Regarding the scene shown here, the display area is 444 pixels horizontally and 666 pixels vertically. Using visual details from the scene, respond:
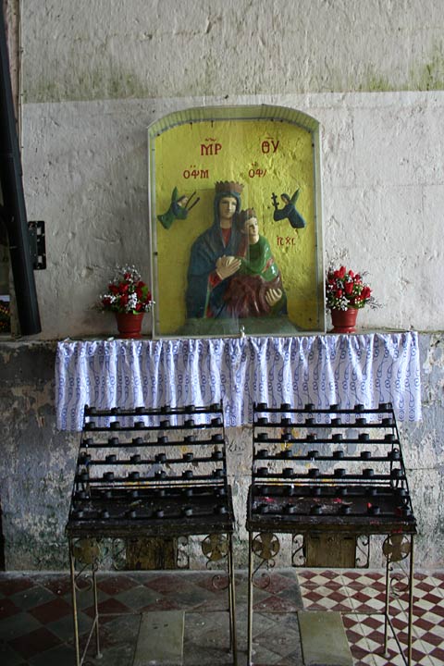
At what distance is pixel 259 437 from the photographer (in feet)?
13.4

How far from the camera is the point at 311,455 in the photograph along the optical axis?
3982 millimetres

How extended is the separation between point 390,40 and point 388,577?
3.96 metres

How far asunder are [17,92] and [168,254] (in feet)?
5.71

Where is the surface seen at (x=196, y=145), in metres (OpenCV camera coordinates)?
(-0.19, -1.43, 5.34)

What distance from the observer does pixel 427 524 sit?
5.43 meters

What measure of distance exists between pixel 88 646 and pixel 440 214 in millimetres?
3954

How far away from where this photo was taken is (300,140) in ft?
17.5

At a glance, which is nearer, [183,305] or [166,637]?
[166,637]

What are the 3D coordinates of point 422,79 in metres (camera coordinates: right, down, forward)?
(1.55, -1.96, 5.41)

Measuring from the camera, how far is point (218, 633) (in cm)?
443

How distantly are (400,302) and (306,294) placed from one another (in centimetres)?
77

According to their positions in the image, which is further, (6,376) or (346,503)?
(6,376)

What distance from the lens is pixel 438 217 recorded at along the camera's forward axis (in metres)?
5.43

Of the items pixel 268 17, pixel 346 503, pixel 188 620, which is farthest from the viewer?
pixel 268 17

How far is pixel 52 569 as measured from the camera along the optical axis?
5.45 m

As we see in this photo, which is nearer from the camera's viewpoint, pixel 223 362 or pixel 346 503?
pixel 346 503

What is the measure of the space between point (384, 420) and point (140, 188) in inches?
105

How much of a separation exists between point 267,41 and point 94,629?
4.42 meters

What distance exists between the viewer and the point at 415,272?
546 cm

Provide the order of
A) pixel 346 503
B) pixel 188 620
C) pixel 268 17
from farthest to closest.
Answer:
pixel 268 17 → pixel 188 620 → pixel 346 503

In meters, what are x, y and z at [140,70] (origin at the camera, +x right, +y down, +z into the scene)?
(-0.64, -2.04, 5.45)

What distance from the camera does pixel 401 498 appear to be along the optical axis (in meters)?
3.88
